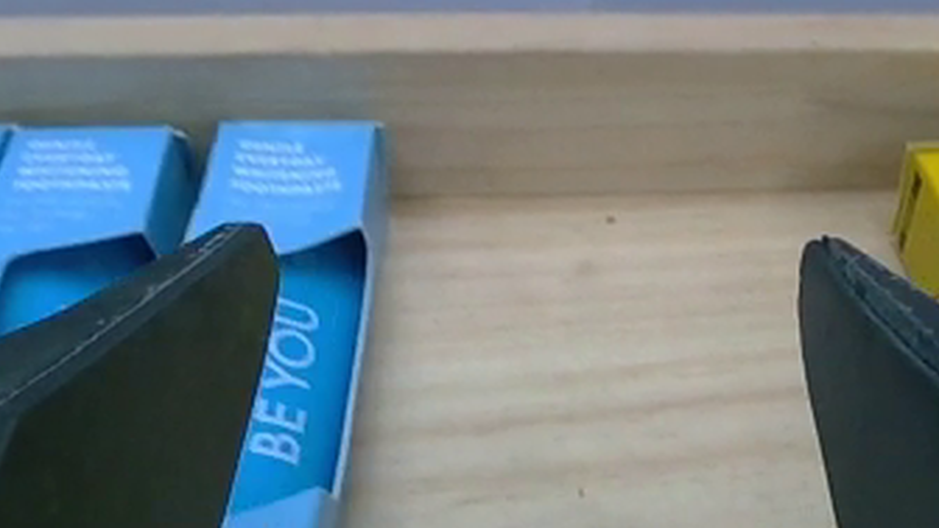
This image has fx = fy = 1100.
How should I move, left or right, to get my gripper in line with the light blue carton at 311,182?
Left, that's it.
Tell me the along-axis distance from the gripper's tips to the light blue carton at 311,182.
Estimated 66 mm.
